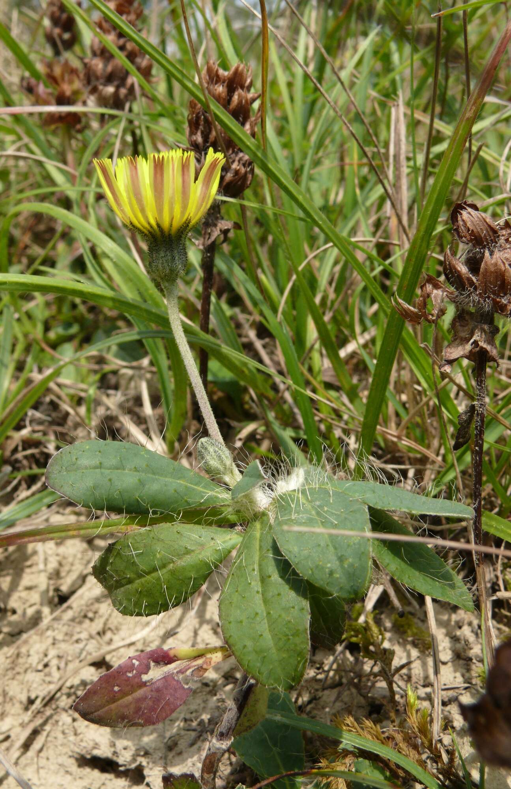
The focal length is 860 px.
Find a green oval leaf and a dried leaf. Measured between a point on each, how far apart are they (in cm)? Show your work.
Green oval leaf: at (128, 480), depth ≈ 15.0 cm
Dried leaf: at (146, 686), depth ≈ 15.0 cm
Difference across the image ≈ 3.6 cm
Depth difference = 15.0 - 15.0 = 0.0 cm
Straight-line distance = sqrt(difference across the image^2 + depth difference^2) = sqrt(3.6^2 + 0.0^2) = 3.6 cm
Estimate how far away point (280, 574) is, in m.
0.143
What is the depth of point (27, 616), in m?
0.207
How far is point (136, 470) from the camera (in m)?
0.152
